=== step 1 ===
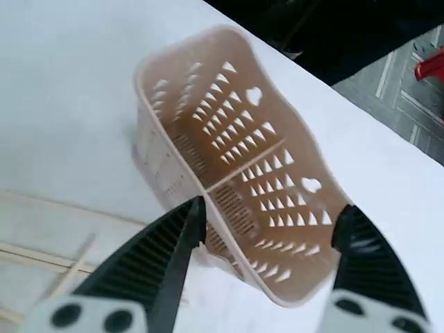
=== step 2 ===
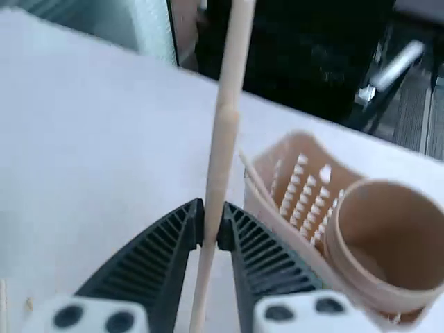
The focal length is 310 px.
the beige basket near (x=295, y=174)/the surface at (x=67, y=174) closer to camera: beige basket near (x=295, y=174)
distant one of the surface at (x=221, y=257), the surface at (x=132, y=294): surface at (x=221, y=257)
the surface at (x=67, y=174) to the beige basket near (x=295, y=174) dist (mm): 318
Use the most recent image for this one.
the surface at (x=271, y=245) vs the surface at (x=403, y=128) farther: surface at (x=403, y=128)
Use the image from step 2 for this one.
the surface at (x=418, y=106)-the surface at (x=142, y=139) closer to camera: surface at (x=142, y=139)
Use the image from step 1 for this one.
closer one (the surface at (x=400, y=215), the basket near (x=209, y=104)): basket near (x=209, y=104)
